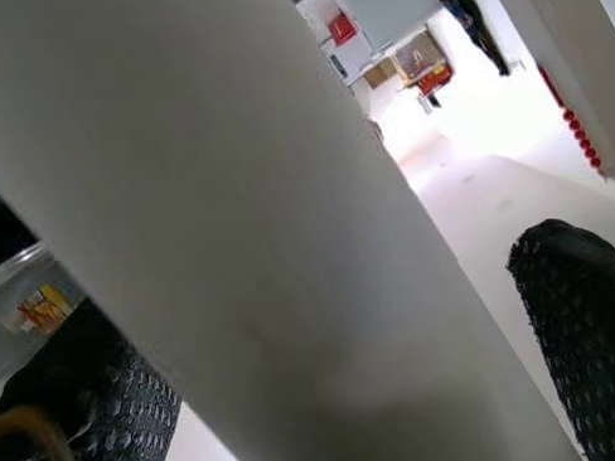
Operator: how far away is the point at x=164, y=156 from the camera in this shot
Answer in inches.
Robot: 2.4 inches
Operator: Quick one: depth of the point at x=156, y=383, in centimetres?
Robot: 7.4 centimetres
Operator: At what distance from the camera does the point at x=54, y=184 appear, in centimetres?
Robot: 6.2 centimetres
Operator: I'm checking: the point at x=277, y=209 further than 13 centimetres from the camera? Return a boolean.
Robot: false
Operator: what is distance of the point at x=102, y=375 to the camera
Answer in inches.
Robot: 2.5 inches
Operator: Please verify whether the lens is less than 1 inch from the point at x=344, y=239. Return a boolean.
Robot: false
